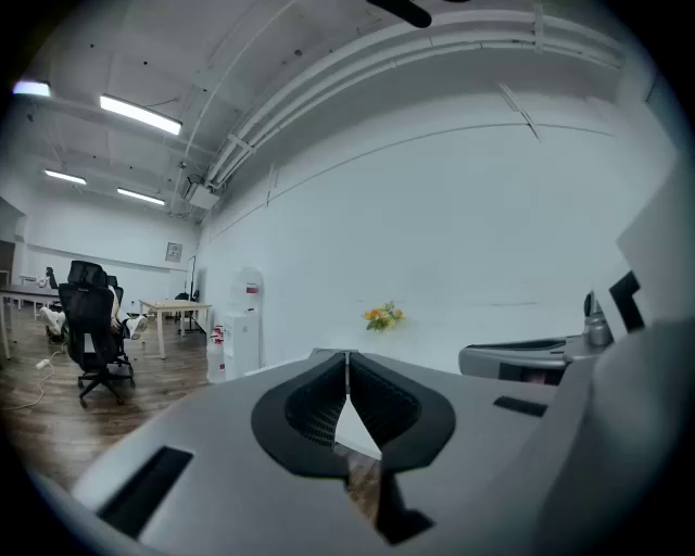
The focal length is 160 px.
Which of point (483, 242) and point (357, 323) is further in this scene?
point (357, 323)

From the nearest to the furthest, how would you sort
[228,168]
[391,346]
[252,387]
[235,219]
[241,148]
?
[252,387]
[391,346]
[241,148]
[228,168]
[235,219]

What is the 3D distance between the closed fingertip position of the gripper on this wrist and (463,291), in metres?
0.786

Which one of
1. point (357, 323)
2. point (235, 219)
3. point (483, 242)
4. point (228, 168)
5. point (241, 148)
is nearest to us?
point (483, 242)

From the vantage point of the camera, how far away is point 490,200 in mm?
626

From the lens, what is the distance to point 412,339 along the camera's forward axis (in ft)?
2.555

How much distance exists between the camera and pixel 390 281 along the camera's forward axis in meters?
0.880

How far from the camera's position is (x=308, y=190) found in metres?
1.355

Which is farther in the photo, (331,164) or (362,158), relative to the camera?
(331,164)

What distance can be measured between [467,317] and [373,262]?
1.892 feet

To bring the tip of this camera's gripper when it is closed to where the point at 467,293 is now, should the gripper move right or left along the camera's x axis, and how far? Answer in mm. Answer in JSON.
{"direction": "right", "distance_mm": 562}

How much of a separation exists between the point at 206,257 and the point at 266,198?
2605mm

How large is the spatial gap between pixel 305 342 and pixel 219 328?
1.412 m

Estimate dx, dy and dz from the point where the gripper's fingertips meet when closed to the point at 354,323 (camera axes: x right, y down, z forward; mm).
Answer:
(44, 240, 860)

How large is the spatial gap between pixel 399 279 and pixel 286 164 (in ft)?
5.986

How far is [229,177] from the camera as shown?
103.08 inches

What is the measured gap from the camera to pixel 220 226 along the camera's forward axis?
8.728 ft

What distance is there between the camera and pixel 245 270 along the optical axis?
1.458 m

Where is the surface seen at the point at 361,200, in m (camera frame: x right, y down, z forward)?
(0.102, -0.505, 1.048)

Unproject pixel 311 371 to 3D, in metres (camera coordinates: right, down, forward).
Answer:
(-0.019, 0.052, 0.079)

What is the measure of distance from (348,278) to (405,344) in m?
0.515

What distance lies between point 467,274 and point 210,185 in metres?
3.622

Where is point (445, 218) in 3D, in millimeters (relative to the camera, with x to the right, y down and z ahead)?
(518, -292, 750)

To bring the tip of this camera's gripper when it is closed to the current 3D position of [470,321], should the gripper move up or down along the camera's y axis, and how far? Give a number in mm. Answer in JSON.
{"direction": "down", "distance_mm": 167}

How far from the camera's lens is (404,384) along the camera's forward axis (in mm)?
64

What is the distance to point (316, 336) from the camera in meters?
1.119

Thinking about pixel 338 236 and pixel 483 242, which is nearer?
pixel 483 242
